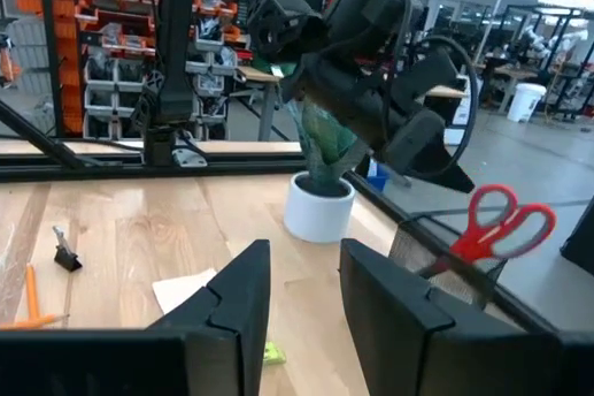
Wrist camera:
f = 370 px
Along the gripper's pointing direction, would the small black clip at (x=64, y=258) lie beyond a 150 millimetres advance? Yes.
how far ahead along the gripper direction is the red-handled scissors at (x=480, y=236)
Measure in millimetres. 234 millimetres.
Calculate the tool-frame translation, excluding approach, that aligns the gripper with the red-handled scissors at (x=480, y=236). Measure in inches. 8.0 inches to the right and 4.6 inches down.
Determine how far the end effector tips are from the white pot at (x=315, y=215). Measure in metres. 0.417 metres.
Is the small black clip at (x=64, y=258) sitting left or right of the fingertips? Left.
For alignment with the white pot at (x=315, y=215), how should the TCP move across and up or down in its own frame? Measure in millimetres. 56 millimetres to the right and 161 millimetres down.
